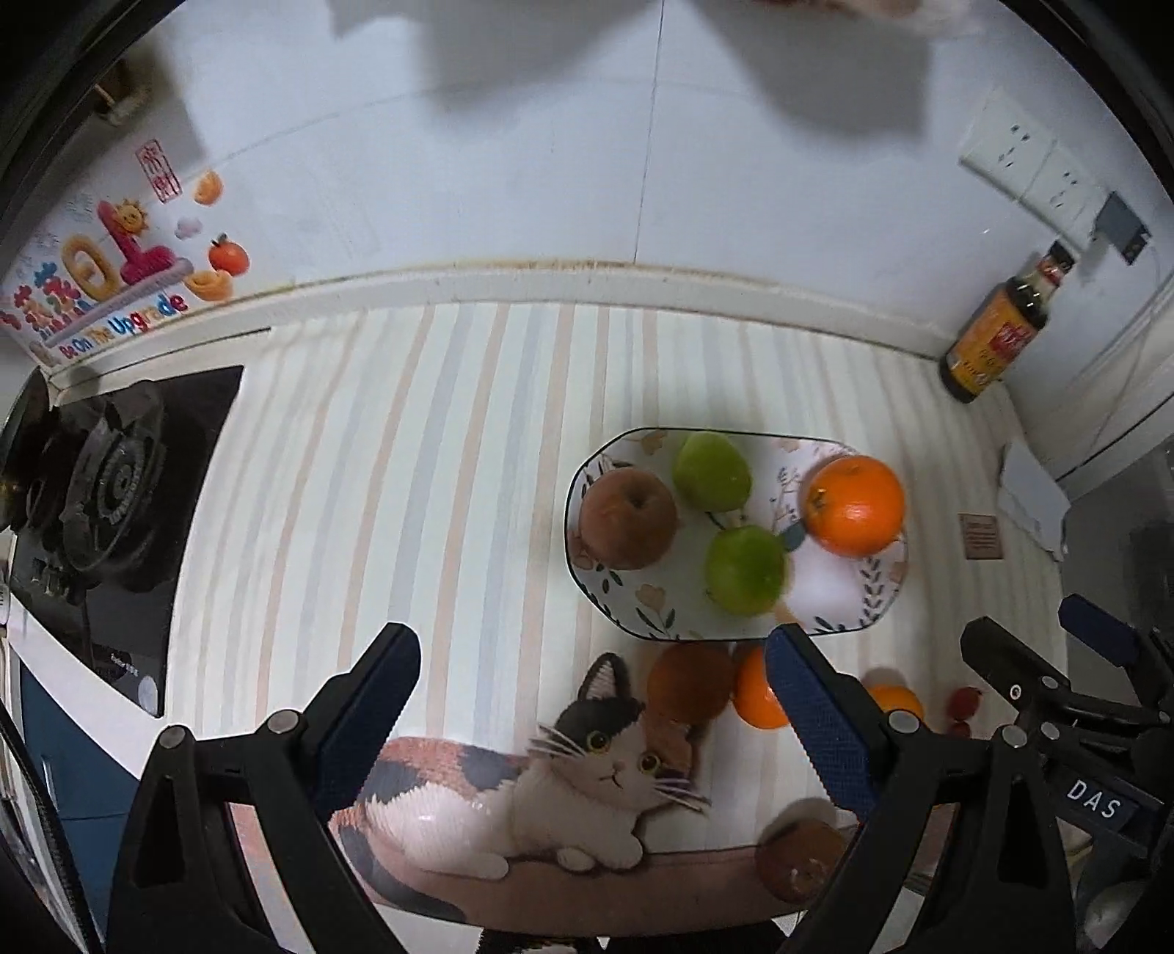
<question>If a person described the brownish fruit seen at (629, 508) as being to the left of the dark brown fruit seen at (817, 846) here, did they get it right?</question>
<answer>yes</answer>
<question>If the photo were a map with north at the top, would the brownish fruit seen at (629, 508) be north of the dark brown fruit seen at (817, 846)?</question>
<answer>yes</answer>
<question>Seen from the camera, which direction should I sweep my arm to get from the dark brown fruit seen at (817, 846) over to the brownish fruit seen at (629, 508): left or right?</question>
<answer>left</answer>
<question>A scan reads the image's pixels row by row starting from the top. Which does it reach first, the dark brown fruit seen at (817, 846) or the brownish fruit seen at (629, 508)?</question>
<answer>the brownish fruit</answer>
